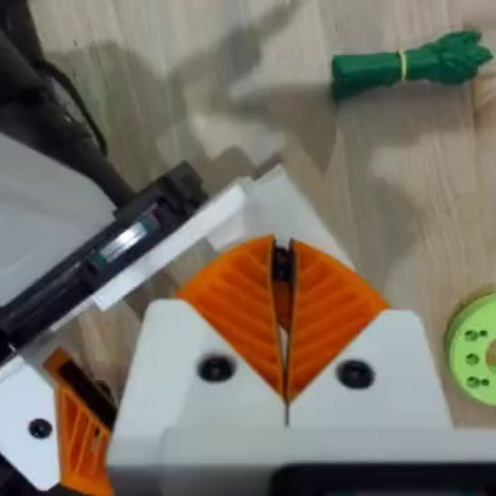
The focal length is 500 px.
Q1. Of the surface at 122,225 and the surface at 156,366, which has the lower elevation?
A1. the surface at 122,225

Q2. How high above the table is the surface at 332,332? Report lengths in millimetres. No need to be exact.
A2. approximately 254 millimeters

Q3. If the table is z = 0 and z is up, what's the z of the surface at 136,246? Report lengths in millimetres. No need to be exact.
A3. approximately 195 millimeters

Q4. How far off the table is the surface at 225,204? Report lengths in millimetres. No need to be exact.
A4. approximately 193 millimeters

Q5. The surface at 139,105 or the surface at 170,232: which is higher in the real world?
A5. the surface at 170,232

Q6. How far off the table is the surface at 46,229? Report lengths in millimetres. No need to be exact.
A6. approximately 213 millimeters

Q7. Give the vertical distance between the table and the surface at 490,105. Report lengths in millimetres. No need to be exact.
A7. approximately 0 millimeters

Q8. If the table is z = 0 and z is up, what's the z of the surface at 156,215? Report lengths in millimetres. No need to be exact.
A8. approximately 194 millimeters

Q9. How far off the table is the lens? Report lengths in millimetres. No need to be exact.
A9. approximately 370 millimeters

